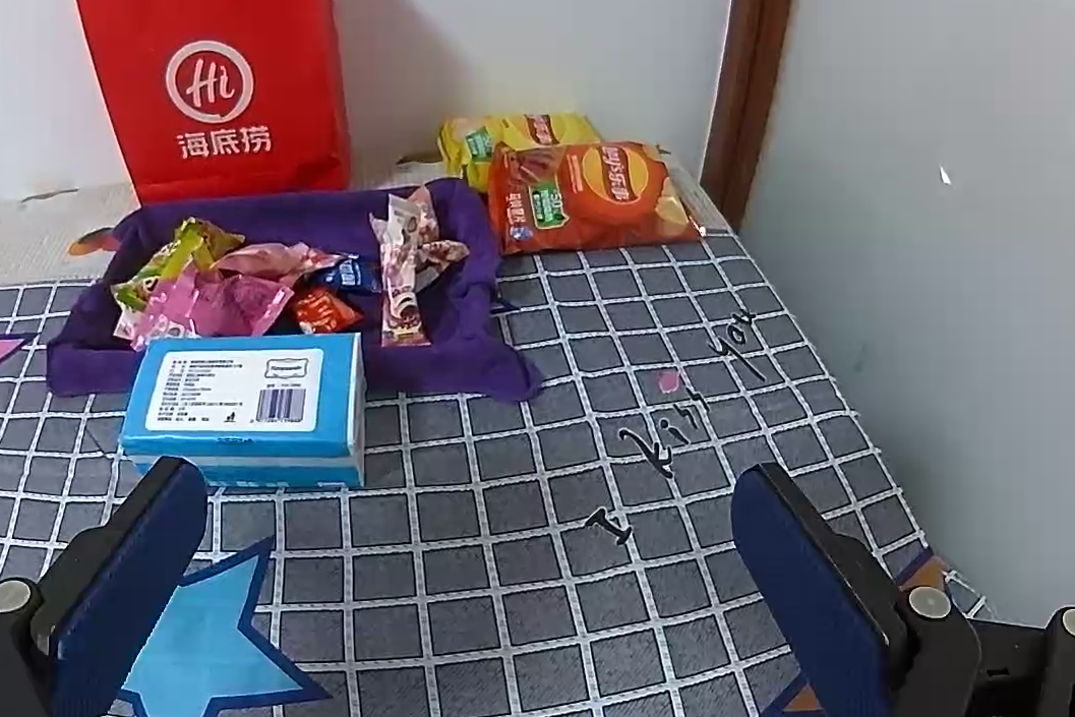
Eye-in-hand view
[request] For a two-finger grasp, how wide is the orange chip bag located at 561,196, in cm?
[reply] Something like 10.0 cm.
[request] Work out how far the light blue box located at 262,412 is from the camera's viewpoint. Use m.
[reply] I'd say 0.359 m.
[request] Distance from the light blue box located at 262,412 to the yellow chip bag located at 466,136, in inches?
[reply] Somewhere around 14.5 in.
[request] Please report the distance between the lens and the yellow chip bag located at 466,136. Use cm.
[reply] Depth: 62.3 cm.
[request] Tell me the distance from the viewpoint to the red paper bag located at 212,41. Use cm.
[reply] Looks like 48.3 cm.
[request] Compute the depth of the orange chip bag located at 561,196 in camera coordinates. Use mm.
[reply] Approximately 553 mm.
